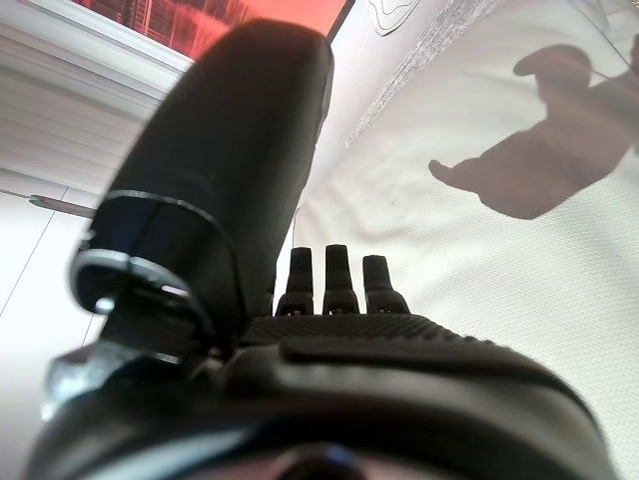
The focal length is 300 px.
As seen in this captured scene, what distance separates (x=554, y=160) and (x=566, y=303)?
0.148m

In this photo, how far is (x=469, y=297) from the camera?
30.4 centimetres

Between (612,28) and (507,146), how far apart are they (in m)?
0.276

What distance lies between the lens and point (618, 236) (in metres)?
0.247

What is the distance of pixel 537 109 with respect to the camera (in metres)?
0.345

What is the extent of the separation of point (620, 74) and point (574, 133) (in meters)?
0.122

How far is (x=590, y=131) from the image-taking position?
12.08 inches

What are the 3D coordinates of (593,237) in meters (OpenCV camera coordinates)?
(0.251, 0.000, 0.255)

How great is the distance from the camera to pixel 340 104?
6.064 ft

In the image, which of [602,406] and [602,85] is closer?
[602,406]

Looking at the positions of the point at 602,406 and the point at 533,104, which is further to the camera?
the point at 533,104

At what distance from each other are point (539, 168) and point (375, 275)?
0.269 meters

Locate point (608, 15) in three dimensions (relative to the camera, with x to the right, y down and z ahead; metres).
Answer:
(0.434, -0.308, 0.408)

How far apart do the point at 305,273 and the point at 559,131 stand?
343 millimetres

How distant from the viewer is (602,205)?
0.264 m

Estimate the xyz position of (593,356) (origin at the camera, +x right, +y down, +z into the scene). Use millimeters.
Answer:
(219, 87, 222)

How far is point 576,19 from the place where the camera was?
0.398m

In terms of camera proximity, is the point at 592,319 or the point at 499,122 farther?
the point at 499,122

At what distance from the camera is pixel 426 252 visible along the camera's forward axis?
361mm

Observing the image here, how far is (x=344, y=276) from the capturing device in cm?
15.4

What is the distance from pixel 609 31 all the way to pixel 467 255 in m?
0.393
